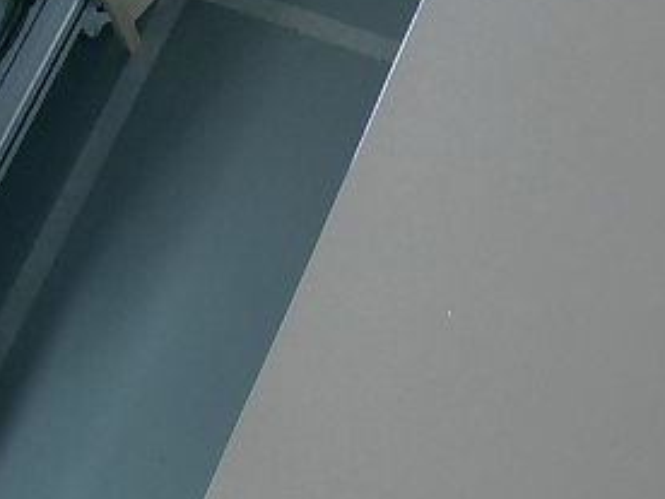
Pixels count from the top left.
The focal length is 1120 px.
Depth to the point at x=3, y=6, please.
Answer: 4.6 ft
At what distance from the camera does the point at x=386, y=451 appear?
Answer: 1.5 ft
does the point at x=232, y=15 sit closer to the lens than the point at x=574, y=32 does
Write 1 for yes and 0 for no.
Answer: 0
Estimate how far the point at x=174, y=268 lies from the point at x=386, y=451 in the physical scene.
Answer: 3.2 ft
